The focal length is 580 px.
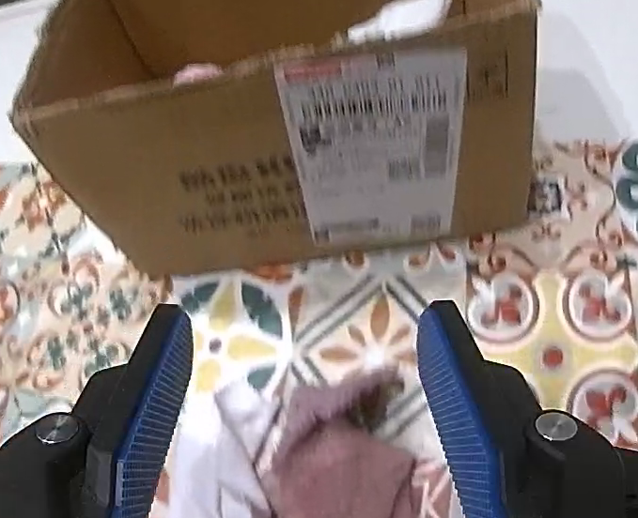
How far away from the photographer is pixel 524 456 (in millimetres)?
77

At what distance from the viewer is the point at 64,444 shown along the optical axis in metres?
0.078

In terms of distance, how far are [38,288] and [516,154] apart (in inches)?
12.54

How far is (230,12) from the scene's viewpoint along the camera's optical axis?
339 millimetres

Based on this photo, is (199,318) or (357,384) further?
(199,318)

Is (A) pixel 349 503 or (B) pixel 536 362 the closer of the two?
(A) pixel 349 503

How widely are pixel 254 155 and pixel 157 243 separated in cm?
9.7

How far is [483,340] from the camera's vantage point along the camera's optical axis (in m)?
0.284

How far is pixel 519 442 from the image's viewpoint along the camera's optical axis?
0.078 m

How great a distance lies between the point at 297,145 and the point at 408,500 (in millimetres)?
167

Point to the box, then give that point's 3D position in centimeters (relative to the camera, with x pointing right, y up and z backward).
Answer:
(295, 100), at (-0.9, 6.2, -22.0)

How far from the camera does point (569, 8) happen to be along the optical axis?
394 mm

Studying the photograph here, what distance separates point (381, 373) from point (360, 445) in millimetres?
41

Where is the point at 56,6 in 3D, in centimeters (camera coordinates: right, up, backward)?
(-14.5, 13.5, -27.3)

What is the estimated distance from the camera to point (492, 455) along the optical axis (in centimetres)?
7.7

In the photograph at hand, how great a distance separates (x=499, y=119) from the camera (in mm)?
232

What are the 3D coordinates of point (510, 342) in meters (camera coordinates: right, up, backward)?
(0.096, -0.044, -0.280)

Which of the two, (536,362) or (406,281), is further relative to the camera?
(406,281)
